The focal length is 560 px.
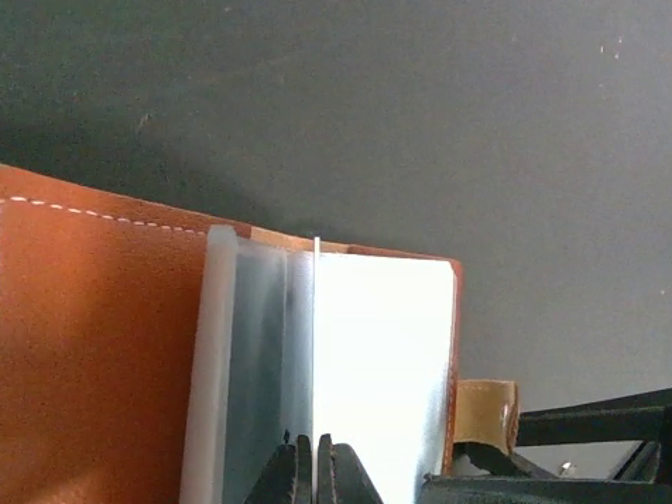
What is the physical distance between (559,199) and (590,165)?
0.166ft

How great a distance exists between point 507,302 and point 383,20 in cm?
12.1

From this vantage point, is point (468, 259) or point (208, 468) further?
point (468, 259)

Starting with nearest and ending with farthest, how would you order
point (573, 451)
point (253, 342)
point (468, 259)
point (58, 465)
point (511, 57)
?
point (58, 465) < point (253, 342) < point (468, 259) < point (511, 57) < point (573, 451)

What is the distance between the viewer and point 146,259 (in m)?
0.10

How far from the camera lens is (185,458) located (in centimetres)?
10.0

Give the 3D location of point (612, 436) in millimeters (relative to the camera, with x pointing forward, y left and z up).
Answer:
(179, -89, -60)

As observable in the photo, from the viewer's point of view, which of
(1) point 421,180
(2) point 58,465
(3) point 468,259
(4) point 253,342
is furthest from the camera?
(3) point 468,259

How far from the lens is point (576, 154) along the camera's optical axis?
0.29m

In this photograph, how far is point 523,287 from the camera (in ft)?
0.79

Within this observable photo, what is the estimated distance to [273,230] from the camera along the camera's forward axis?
13.4cm

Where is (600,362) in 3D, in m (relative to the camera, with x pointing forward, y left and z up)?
(0.319, -0.151, -0.063)

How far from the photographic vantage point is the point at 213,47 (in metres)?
0.12

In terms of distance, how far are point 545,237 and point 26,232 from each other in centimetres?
22.9

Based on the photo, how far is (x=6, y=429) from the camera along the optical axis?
7.8 cm

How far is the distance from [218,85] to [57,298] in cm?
6.1

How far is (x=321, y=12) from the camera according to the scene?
14.9 centimetres

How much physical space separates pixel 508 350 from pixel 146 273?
17.2 centimetres

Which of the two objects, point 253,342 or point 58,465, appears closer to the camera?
point 58,465

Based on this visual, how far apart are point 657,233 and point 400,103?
329 mm

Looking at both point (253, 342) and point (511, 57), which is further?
point (511, 57)

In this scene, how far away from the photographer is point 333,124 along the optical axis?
0.15m

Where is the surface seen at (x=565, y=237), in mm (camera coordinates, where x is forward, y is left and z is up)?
(279, -113, 7)
